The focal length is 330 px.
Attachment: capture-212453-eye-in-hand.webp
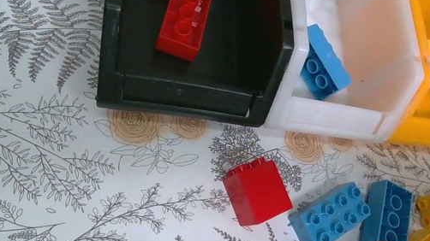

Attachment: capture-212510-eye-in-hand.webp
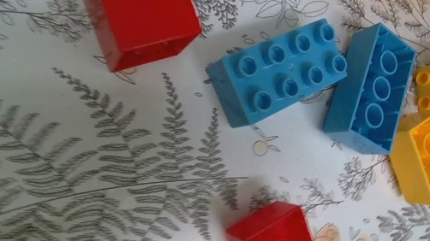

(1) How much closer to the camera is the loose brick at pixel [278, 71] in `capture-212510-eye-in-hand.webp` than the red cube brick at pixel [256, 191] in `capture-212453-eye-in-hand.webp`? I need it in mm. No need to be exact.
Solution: 84 mm
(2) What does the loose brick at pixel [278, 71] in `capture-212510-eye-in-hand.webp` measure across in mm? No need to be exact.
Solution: 31 mm
